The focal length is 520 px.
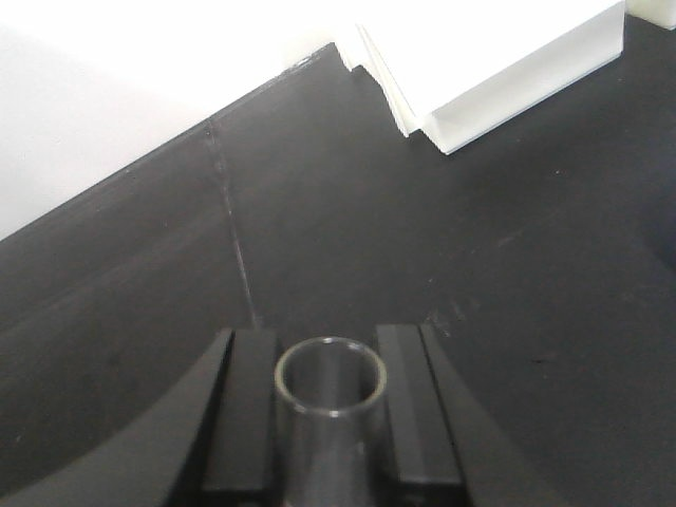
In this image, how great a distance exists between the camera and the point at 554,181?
11.70 inches

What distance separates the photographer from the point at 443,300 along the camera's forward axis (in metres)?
0.276

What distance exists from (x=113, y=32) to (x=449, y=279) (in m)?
0.407

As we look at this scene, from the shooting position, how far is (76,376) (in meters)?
0.371

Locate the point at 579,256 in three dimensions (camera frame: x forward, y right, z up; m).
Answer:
(0.259, 0.121, -0.012)

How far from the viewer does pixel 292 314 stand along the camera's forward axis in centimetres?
31.8

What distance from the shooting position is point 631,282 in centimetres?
23.9

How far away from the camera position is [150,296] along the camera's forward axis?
0.396 m

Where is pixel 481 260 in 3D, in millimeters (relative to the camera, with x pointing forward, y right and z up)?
(283, 80, -15)

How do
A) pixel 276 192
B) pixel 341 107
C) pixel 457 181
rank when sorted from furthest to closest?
1. pixel 341 107
2. pixel 276 192
3. pixel 457 181

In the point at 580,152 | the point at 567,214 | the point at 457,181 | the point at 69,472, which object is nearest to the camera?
the point at 69,472

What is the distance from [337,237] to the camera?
1.135 feet

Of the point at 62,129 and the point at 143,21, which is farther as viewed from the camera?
the point at 62,129

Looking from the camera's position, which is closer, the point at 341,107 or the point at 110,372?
the point at 110,372

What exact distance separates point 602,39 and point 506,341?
206 millimetres

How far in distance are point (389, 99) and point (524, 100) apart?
3.55 inches

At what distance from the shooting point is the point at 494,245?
286mm

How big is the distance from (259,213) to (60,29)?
10.74 inches

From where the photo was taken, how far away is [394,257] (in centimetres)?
31.2

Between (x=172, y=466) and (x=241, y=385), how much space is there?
0.027 metres

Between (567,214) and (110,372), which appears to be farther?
(110,372)

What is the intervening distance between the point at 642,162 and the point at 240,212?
0.276 m

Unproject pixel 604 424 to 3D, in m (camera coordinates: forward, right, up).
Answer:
(0.206, 0.106, -0.075)
